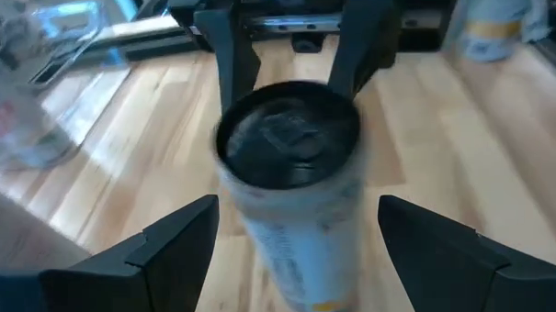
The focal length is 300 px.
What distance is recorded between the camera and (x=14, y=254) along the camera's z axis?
158mm

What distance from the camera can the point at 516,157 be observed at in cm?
26.1

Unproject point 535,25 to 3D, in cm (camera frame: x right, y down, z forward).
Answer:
(31.6, -16.1, 36.5)

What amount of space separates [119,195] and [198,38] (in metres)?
0.190

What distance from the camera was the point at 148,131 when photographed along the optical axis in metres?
0.381

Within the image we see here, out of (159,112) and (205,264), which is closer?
(205,264)

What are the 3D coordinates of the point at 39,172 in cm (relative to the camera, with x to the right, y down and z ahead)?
(-29.8, 2.0, 36.5)

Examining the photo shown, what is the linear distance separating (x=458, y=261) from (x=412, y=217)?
0.020 meters

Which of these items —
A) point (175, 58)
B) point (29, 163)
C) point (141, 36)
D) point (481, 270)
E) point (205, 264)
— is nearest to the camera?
point (481, 270)

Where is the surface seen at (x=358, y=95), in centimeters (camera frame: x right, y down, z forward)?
(9.6, -7.2, 35.5)

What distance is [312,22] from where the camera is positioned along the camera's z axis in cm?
19.1

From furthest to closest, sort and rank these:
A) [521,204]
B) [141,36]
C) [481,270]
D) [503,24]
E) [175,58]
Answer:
[141,36], [175,58], [503,24], [521,204], [481,270]

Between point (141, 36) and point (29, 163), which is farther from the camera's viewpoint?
point (141, 36)

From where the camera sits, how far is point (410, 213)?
0.088m

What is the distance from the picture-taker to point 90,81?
503mm

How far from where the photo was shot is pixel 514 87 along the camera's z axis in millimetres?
319

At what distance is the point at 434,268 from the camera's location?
7.6cm

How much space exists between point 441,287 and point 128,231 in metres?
0.279

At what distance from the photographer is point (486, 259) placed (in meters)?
0.062

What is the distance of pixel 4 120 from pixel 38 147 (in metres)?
0.044

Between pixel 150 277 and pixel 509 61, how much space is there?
43.7cm

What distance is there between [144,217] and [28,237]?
122mm

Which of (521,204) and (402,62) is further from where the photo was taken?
(402,62)
